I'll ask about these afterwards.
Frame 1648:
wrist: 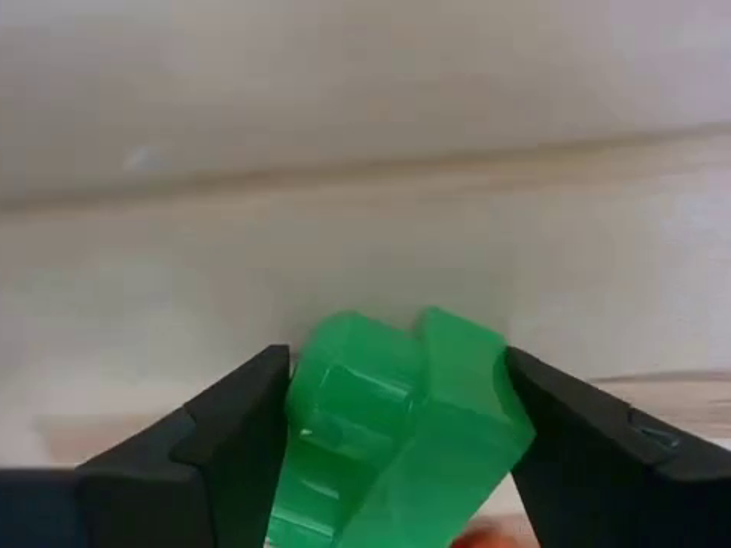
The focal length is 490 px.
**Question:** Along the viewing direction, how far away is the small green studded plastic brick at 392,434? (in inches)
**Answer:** 3.4 in

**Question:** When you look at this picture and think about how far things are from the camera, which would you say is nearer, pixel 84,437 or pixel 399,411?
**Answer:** Pixel 399,411

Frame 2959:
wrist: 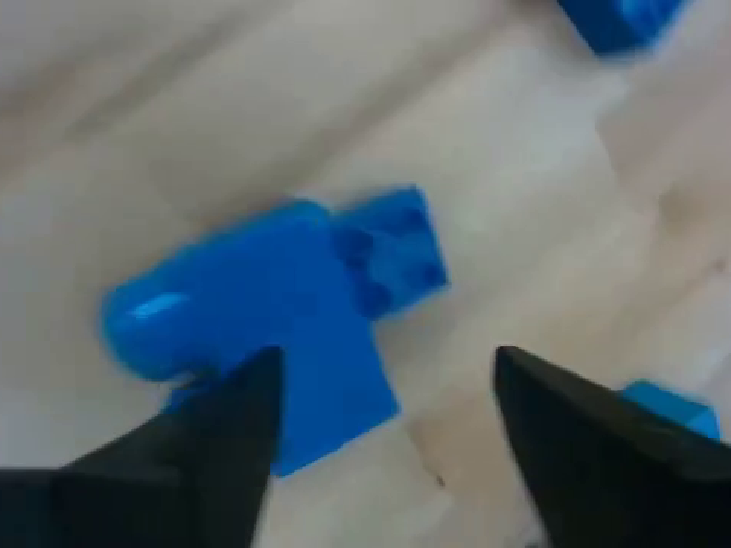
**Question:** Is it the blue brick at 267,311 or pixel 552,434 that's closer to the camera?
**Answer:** Pixel 552,434

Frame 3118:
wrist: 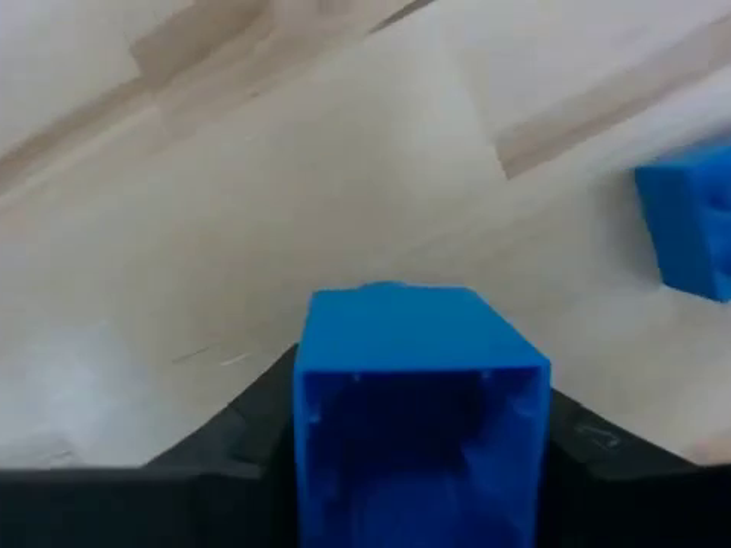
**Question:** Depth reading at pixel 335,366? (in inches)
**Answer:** 2.6 in

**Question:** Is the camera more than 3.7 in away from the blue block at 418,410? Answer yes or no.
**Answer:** No

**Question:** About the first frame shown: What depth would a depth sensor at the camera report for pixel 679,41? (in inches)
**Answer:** 3.3 in

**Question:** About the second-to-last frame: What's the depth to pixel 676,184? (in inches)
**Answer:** 8.0 in

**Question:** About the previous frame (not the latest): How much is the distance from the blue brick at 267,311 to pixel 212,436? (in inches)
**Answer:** 2.1 in

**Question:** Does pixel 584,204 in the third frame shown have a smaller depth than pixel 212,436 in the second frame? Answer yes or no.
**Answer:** No

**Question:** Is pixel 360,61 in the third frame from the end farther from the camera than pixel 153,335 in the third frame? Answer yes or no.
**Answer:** No

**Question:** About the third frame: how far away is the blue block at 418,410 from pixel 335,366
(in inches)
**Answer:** 0.5 in

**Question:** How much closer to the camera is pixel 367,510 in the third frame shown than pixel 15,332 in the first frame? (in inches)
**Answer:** 1.6 in

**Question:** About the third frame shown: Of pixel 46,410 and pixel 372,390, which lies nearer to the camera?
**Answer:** Pixel 372,390

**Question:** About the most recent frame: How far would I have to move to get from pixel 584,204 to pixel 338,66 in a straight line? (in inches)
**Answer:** 2.6 in

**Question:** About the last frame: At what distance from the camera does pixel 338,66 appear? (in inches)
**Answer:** 4.4 in

